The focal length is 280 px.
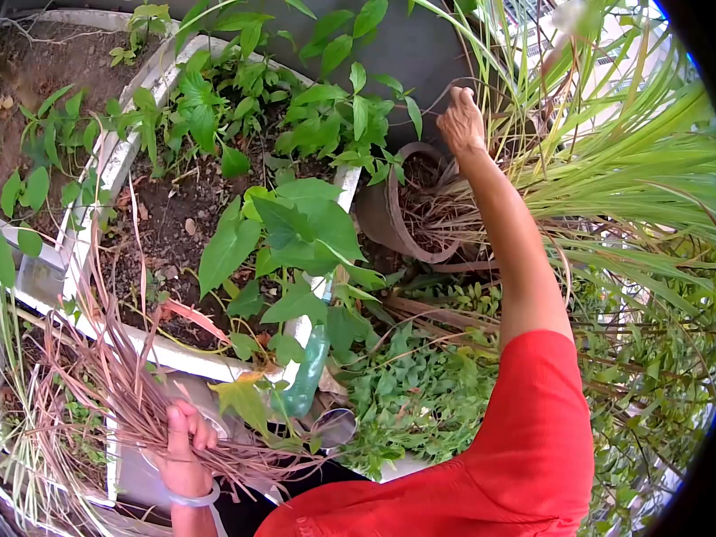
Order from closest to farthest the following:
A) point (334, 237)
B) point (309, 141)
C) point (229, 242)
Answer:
1. point (334, 237)
2. point (229, 242)
3. point (309, 141)

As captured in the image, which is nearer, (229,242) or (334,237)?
(334,237)

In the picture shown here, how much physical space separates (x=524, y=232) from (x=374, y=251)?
58.0 centimetres

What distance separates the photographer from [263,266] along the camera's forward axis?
0.319 metres

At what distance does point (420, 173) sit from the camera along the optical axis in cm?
61.0

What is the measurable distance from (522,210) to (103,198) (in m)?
0.541

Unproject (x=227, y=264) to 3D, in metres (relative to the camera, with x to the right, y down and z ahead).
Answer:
(-0.141, -0.004, 0.275)

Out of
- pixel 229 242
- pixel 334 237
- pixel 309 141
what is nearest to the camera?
pixel 334 237

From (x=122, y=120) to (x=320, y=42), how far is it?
0.321 meters

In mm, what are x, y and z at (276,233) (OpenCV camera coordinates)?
(-86, -37, 278)

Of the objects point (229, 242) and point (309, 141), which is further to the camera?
point (309, 141)

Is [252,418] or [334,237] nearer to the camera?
[334,237]

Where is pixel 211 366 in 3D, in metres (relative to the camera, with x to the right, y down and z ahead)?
(-0.225, 0.157, 0.365)

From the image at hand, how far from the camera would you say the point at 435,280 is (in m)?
0.879

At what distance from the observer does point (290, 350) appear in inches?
14.15

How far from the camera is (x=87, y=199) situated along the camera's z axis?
0.252m

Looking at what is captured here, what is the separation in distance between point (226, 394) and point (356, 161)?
16.38 inches

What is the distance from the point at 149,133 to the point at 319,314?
0.356 m

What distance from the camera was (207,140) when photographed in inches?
8.33

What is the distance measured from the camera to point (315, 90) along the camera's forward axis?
0.273m

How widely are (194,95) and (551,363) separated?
0.386 m

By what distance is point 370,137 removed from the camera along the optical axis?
408 mm

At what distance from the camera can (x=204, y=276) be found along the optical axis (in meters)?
0.271
